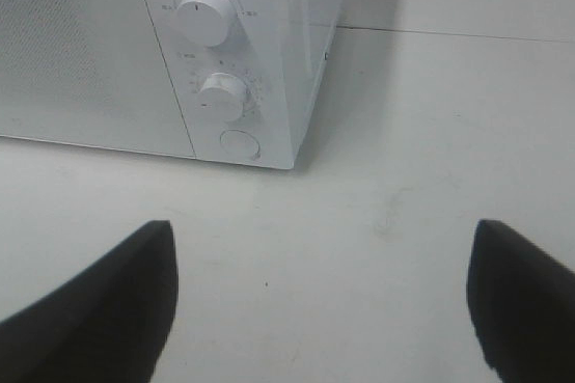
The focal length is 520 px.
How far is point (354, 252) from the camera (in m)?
0.423
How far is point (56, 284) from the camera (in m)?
0.414
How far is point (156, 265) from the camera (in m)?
0.110
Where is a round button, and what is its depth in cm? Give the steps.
Location: (206, 14)
Edge pixels: (179, 3), (230, 28)
Size in pixels = √((230 − 179)² + (28 − 3)²) = 57 px
Physical size ≈ 3.6 cm
Distance from the camera = focal length × physical size / size in pixels = 520 × 3.6 / 57 = 32.8 cm
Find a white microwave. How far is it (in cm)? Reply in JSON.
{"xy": [161, 24], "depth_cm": 37.3}
